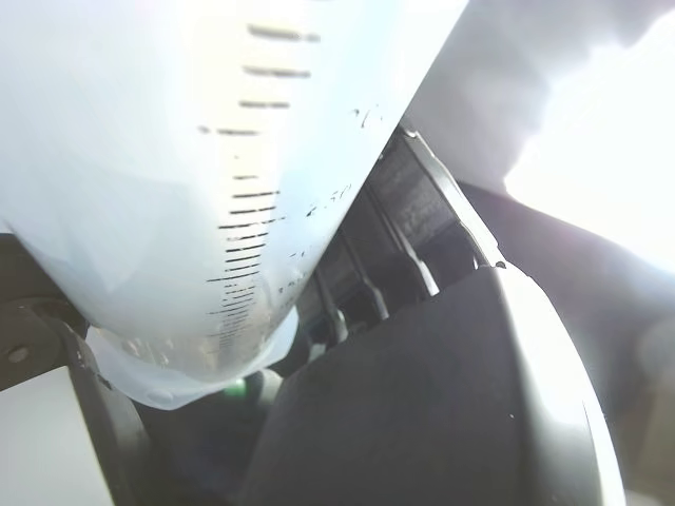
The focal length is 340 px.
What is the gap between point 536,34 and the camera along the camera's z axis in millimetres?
307

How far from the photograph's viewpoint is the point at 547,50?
1.031 feet

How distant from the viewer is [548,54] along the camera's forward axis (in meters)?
0.317
